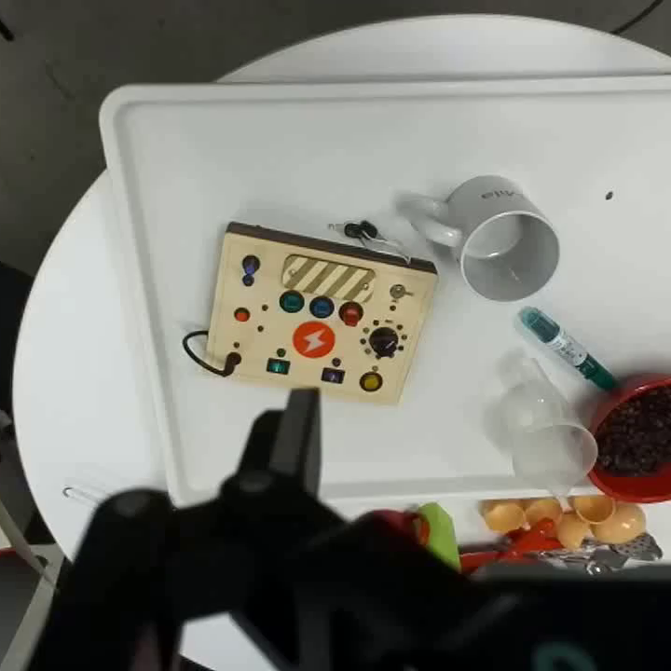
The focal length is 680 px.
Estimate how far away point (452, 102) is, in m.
0.578
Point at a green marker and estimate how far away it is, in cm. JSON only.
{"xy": [568, 349], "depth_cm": 67.4}
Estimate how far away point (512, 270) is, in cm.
63.1
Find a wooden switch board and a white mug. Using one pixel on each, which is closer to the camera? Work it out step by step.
Wooden switch board: at (262, 349), depth ≈ 65.0 cm
White mug: at (478, 208), depth ≈ 56.0 cm
Depths: 56.0 < 65.0
Closer: white mug
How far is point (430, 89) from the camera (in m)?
0.563
